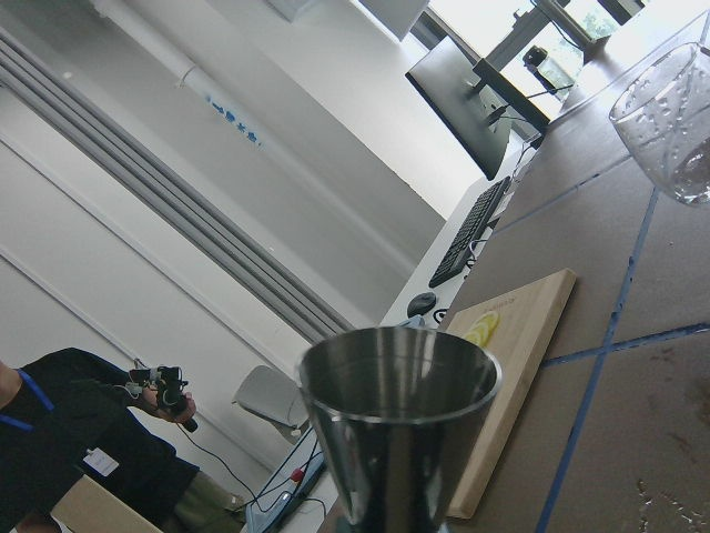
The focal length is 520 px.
<question>Which is nearer to the camera, would you say: pixel (554, 466) or pixel (625, 51)?
A. pixel (554, 466)
B. pixel (625, 51)</question>
<answer>A</answer>
<question>Which is nearer to the camera, would you say: pixel (652, 34) or pixel (259, 283)?
A. pixel (259, 283)
B. pixel (652, 34)</question>
<answer>A</answer>
<question>Which is nearer to the camera, would you say: pixel (292, 511) or pixel (257, 265)?
A. pixel (257, 265)
B. pixel (292, 511)</question>
<answer>A</answer>
<question>How far into the scene is pixel (495, 305), counting from the camera?
A. 1.21 m
B. 0.75 m</question>
<answer>B</answer>
<question>Now find how far pixel (257, 265) is from pixel (292, 511).
A. 0.91 m
B. 1.31 m
C. 1.89 m
D. 0.63 m</question>
<answer>D</answer>
<question>What's the distance between pixel (495, 305) and pixel (554, 466)?
A. 0.32 m
B. 0.60 m
C. 1.13 m
D. 0.17 m</question>
<answer>A</answer>
<question>Calculate the distance from pixel (259, 283) to pixel (652, 34).
A. 1.01 m
B. 4.14 m
C. 2.05 m</question>
<answer>A</answer>
